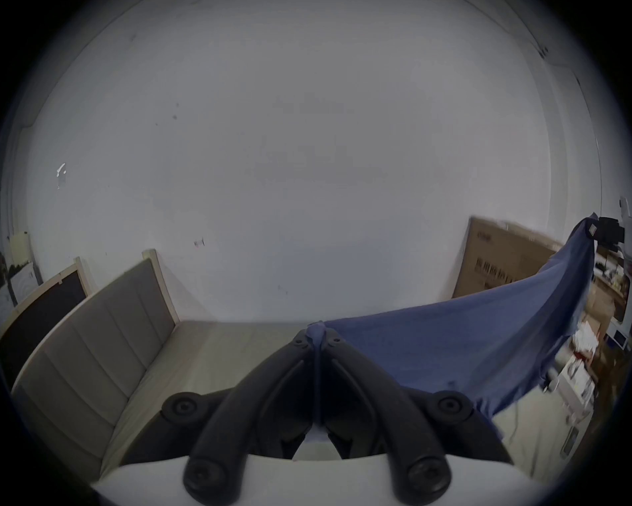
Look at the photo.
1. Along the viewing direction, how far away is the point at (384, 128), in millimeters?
587 millimeters.
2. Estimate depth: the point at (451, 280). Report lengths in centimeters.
85.3 centimeters.
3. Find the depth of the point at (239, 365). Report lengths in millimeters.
570 millimeters.
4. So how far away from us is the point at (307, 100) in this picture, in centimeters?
53.8 centimeters.
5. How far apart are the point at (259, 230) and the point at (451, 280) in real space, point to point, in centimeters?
99.6 centimeters.
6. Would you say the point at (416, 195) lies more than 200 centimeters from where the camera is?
No.
